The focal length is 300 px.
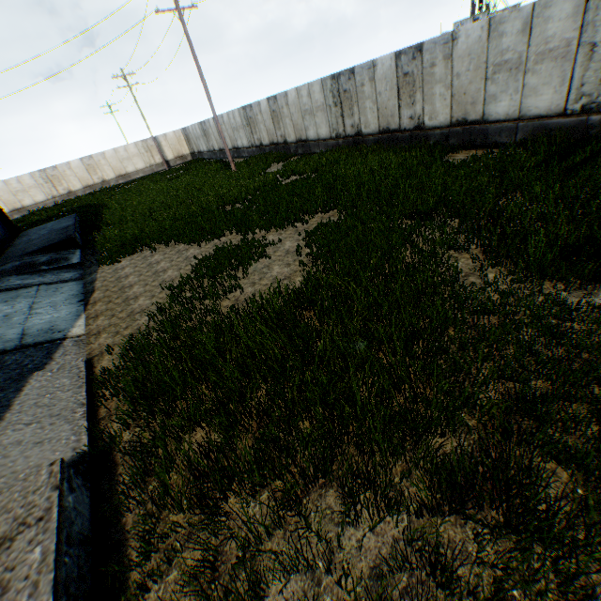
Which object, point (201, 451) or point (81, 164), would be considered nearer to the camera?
point (201, 451)

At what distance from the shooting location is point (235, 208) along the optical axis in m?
12.1

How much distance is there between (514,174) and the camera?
779 centimetres

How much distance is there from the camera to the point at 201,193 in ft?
53.3

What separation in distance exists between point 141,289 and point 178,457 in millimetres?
5892

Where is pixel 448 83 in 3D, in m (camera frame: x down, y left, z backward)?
(-8.06, -5.48, -11.14)

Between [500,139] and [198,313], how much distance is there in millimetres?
11828

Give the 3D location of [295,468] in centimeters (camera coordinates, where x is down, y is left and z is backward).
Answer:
(181, 6, -324)

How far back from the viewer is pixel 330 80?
15.4 meters

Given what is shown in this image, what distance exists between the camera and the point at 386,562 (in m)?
2.32

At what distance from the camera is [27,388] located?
16.6 ft

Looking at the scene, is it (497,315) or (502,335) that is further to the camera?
(497,315)

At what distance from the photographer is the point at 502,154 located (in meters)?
8.91

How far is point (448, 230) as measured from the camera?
266 inches

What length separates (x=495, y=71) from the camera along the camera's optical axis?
9875 millimetres

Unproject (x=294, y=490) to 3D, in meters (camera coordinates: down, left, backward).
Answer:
(1.80, 0.06, -2.85)

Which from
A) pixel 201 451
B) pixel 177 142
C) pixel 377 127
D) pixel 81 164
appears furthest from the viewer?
pixel 177 142

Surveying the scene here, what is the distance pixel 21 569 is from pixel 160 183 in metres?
26.9

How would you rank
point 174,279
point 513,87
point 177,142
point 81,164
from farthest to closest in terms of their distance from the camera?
point 177,142
point 81,164
point 513,87
point 174,279

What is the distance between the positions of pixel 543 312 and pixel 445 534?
3.26m

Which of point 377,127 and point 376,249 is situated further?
point 377,127

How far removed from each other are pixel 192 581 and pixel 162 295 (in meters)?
6.35

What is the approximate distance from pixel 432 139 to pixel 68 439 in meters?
14.9
